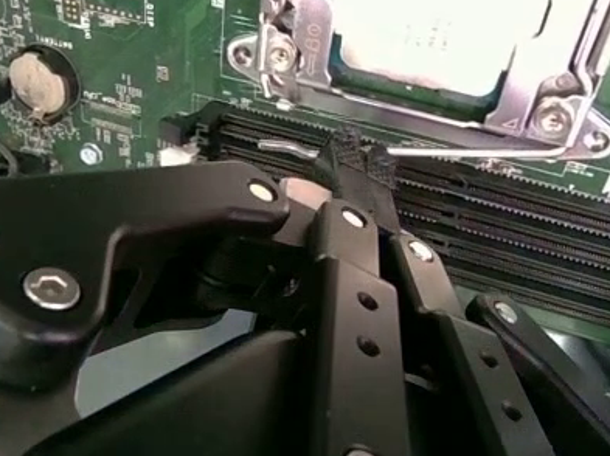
Measured from the camera, the point at 3,314 is 65 mm away.
From where the picture was taken, the point at 244,435 is about 70 mm away.
In this image, the depth of the point at 62,376 is roughly 71 mm.
From the lens, the point at 520,16 is about 135 mm away.
The distance between the camera and the point at 142,424 comes out to 65 mm.
The z-distance from the camera to the point at 145,127 is 193 mm.
